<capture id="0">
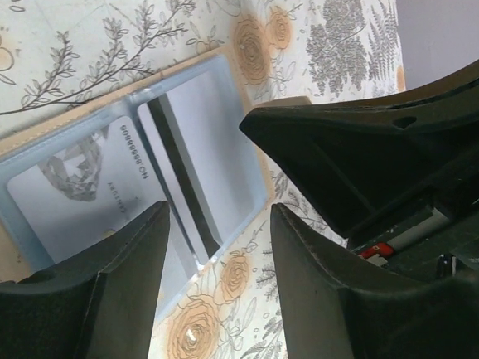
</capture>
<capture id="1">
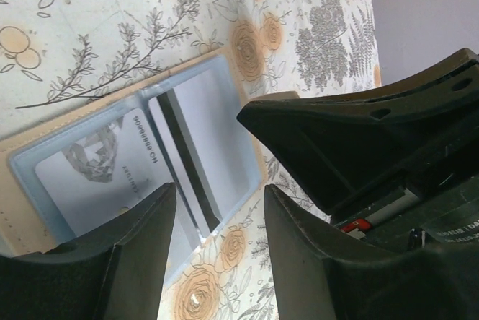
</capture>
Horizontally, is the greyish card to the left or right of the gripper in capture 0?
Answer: left
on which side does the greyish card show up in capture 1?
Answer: left
